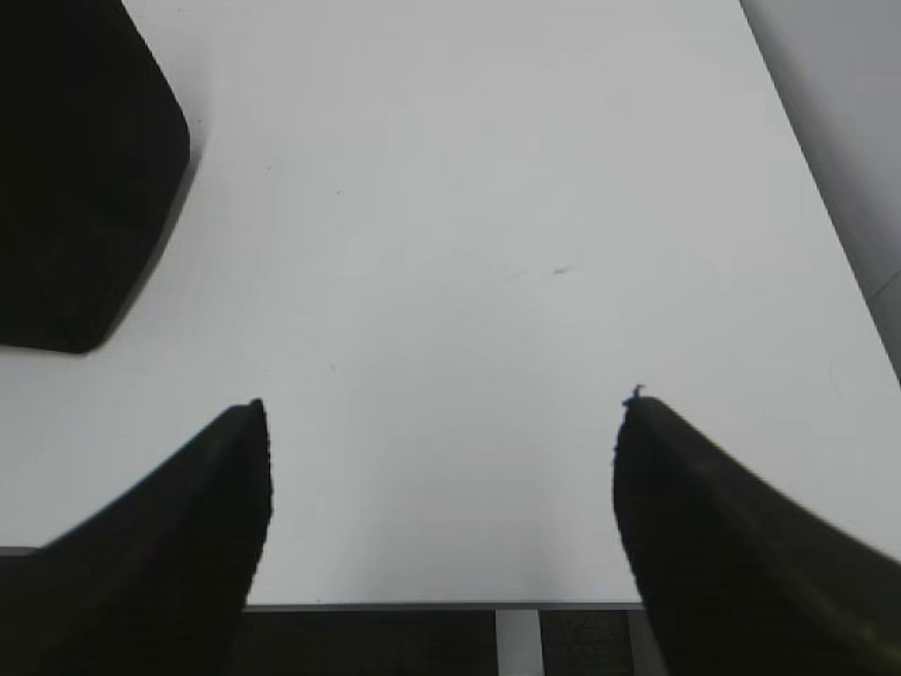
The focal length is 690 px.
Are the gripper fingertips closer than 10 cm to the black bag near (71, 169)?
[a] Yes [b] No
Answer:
b
